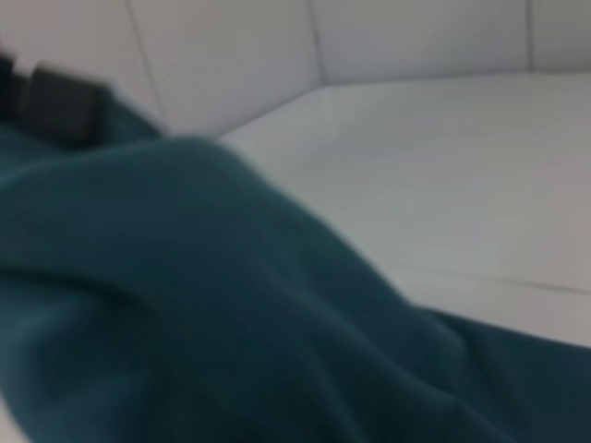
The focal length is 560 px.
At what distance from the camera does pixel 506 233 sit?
0.428 meters

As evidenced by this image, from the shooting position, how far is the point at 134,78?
77.3 cm

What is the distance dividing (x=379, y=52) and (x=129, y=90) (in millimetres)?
460

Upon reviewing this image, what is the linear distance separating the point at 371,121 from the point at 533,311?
1.684 feet

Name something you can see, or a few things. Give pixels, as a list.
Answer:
- blue shirt (185, 295)

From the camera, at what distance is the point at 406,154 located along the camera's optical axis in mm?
646

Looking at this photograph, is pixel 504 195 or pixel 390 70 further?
pixel 390 70

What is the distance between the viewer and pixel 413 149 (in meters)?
0.654

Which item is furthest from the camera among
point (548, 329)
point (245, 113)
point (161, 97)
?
point (245, 113)

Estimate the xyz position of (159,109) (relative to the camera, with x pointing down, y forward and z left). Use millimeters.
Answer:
(-166, 811, 204)

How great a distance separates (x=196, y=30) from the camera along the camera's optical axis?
840 mm

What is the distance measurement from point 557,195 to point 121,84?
0.563 m

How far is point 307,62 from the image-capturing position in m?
1.038

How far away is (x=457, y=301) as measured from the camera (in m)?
0.362

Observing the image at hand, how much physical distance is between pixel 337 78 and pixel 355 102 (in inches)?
6.96

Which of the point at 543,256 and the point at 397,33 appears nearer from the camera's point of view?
the point at 543,256

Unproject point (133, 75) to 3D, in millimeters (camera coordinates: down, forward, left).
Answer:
(-204, 772, 229)

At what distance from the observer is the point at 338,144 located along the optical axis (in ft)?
2.418
